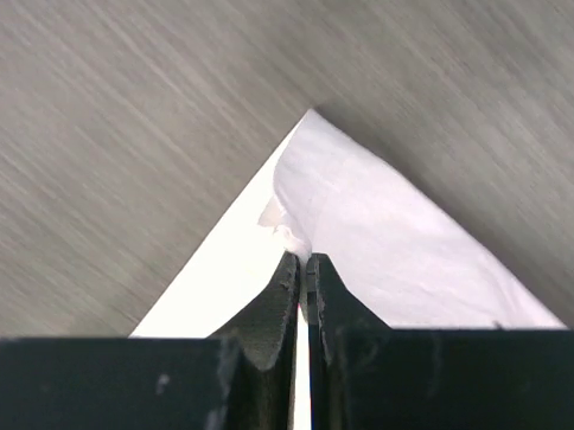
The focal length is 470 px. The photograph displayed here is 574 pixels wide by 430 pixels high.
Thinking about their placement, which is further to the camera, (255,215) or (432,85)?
(255,215)

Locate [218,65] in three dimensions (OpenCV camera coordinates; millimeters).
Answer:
(-34, -75, 233)

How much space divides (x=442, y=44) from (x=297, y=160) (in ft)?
0.296

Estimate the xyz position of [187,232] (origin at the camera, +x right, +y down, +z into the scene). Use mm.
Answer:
(-57, 10, 275)

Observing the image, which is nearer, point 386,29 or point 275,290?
point 275,290

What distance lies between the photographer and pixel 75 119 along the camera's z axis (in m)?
0.258

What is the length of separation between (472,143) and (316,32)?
94mm

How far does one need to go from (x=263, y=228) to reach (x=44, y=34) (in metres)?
0.149

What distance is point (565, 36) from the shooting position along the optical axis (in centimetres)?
20.0

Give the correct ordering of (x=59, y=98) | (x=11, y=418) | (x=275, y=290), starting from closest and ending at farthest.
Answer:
(x=11, y=418), (x=275, y=290), (x=59, y=98)

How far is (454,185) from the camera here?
236 millimetres

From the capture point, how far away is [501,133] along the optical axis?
0.728 feet

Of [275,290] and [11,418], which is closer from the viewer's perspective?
[11,418]

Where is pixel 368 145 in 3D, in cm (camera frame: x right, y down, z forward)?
(4.2, -3.6, 23.6)

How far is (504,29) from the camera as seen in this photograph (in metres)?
0.203

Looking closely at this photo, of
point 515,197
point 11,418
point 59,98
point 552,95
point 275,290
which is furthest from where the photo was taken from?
point 59,98

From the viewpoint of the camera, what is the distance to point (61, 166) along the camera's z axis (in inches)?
10.68

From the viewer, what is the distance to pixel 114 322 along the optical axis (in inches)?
12.28

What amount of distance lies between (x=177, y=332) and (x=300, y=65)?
0.609ft

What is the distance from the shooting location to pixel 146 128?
0.253 m

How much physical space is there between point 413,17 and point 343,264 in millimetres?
132

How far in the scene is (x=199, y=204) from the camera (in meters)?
0.266

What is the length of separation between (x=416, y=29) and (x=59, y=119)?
0.634 feet
